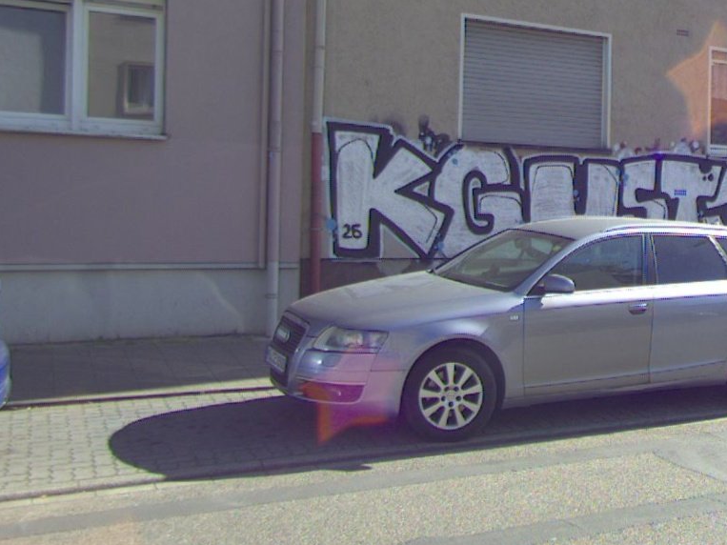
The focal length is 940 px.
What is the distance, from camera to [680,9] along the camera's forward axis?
11953 mm

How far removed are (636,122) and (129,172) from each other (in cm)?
614

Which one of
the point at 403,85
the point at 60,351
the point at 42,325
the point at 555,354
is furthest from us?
the point at 403,85

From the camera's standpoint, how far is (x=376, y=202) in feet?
35.8

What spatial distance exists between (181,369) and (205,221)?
7.35ft

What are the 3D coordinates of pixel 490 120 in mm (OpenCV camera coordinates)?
(1533, -1769, 11331)

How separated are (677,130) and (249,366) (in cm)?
670

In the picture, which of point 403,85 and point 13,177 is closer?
point 13,177

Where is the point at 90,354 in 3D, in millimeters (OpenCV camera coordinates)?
(-2301, 675, 9087)

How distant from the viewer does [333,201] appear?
10.8 metres

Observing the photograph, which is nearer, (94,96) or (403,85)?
(94,96)

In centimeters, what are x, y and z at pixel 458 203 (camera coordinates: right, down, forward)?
(114, -79, 1120)

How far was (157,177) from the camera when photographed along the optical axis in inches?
400

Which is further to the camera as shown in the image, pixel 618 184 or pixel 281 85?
pixel 618 184

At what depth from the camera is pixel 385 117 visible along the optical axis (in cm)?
1083

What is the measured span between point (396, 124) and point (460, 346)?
16.0ft

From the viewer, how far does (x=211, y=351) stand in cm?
928

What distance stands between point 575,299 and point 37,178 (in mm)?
5579

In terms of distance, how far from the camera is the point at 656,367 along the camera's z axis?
23.3ft

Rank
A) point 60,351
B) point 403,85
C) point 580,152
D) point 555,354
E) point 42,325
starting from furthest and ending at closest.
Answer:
point 580,152, point 403,85, point 42,325, point 60,351, point 555,354

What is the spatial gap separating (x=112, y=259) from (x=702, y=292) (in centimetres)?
586

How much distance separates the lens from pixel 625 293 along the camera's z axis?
270 inches

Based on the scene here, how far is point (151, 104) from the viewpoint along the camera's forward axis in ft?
34.0
